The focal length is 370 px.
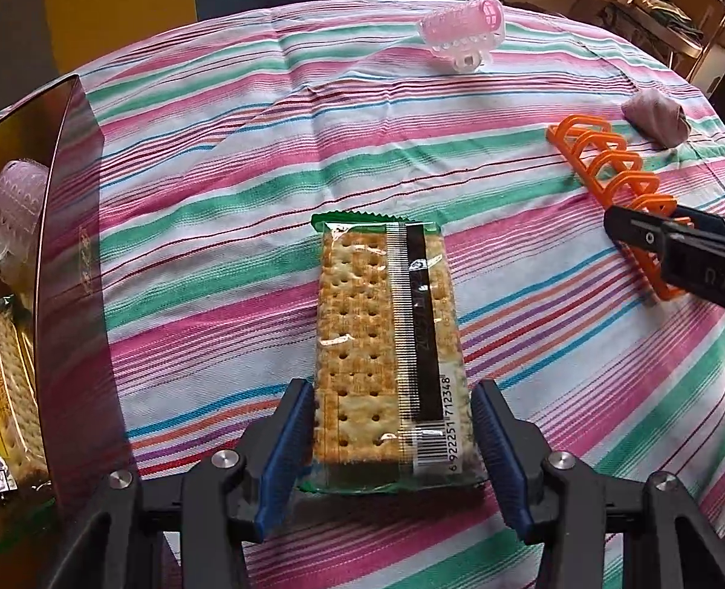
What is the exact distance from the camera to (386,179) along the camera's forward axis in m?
0.18

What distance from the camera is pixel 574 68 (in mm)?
277

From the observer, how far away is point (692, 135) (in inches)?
9.84

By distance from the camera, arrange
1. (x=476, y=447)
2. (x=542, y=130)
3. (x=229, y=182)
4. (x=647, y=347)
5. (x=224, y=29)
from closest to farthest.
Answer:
(x=476, y=447), (x=647, y=347), (x=229, y=182), (x=542, y=130), (x=224, y=29)

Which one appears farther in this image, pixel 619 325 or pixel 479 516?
pixel 619 325

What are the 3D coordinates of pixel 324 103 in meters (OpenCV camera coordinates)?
(-0.026, -0.119, 0.211)

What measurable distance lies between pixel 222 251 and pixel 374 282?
0.241 feet

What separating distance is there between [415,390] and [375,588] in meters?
0.07

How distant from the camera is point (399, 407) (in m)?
0.11

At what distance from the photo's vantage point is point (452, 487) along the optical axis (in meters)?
0.10

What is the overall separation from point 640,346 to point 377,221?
13.5cm

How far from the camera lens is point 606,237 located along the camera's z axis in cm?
16.9

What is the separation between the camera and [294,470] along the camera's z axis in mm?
89

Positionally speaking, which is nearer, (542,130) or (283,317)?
(283,317)

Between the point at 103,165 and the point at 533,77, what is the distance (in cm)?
33.5

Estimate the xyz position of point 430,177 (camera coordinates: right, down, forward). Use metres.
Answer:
(0.035, -0.061, 0.184)

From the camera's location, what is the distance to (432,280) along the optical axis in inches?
4.99

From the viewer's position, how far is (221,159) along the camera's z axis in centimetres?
18.5

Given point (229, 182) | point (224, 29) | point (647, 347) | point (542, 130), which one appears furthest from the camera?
point (224, 29)

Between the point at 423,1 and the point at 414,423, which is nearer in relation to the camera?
the point at 414,423

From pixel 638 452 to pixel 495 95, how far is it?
0.25 meters

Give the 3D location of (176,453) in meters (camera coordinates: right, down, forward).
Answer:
(-0.067, 0.057, 0.113)

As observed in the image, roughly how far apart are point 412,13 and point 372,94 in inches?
7.31
